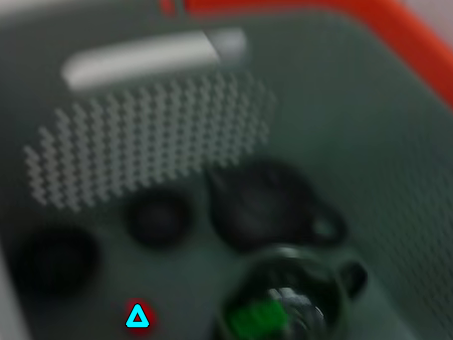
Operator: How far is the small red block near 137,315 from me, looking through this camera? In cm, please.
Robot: ~39.8 centimeters
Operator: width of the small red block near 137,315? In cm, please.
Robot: ~1.9 centimeters
